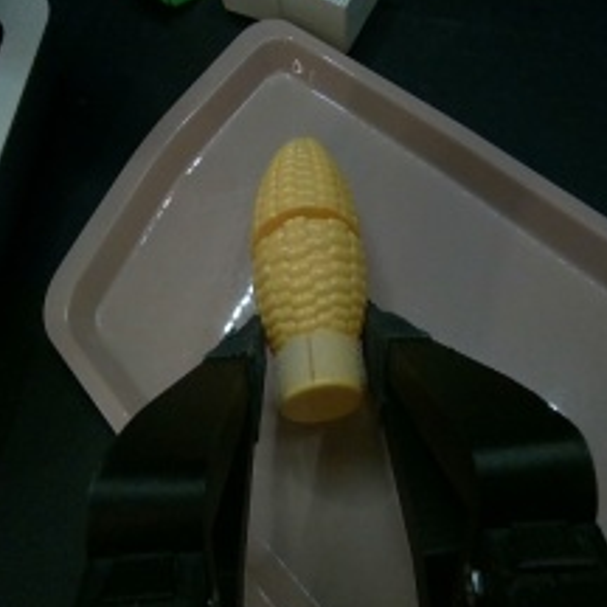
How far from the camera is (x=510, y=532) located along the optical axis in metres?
0.073

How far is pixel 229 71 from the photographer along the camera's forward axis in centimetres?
19.1

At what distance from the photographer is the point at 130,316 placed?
16.9cm

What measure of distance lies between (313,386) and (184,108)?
0.387 ft

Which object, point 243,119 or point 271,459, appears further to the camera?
point 243,119

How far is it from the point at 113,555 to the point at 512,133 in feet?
0.562

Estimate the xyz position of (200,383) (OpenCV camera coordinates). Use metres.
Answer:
(-0.023, 0.013, 0.099)

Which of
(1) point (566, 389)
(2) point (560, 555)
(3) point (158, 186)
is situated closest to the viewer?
(2) point (560, 555)

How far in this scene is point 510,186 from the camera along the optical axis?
15.8 cm

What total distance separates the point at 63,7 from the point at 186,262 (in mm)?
156

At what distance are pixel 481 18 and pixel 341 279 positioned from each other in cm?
12.9

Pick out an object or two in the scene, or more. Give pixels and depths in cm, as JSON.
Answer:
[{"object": "pink plate", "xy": [524, 318], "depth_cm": 15.0}, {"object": "corn", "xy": [307, 273], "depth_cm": 12.9}]

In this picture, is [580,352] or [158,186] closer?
[580,352]

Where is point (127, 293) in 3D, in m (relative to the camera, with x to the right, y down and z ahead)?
(-0.069, -0.003, 0.172)

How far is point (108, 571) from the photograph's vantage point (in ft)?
0.231

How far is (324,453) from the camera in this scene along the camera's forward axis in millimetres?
145

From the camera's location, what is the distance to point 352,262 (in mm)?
135

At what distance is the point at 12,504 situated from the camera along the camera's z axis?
0.151 meters
